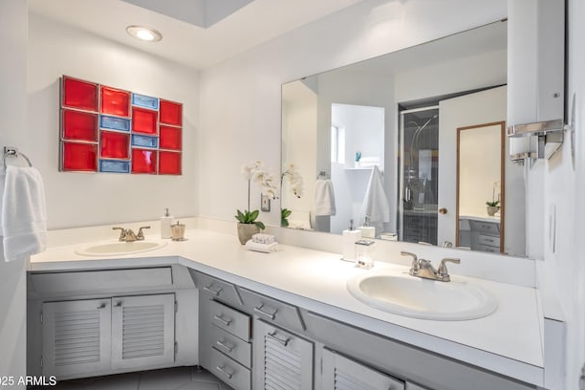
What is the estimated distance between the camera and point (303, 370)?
1288 millimetres

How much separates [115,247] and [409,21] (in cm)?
226

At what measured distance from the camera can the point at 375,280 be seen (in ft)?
4.26

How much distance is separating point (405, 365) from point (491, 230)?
725 millimetres

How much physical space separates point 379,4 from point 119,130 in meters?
1.89

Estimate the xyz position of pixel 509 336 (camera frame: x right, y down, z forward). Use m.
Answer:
(0.59, 0.38, 0.80)

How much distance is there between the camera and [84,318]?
169 cm

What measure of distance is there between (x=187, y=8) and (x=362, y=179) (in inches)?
62.0

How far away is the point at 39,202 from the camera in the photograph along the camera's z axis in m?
1.42

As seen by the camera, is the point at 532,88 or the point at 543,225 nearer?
the point at 532,88

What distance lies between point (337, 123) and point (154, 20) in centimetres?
135

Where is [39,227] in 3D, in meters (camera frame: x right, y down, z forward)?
(-1.18, 0.15, 1.39)

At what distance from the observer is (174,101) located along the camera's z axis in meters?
2.52

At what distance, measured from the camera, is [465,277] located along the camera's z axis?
1311 mm

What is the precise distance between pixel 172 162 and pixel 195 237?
2.24 feet

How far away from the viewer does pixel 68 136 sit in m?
1.93

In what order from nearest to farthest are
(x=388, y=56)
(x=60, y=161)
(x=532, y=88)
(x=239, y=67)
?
(x=532, y=88) → (x=388, y=56) → (x=60, y=161) → (x=239, y=67)

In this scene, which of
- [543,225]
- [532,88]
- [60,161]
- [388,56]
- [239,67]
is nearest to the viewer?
[532,88]

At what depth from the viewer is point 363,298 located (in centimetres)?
103

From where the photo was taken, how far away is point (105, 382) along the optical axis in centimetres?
183

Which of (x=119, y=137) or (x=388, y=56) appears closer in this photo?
(x=388, y=56)

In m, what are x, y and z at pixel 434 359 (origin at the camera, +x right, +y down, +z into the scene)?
(0.42, 0.48, 0.87)

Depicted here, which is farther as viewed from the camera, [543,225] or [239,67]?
[239,67]
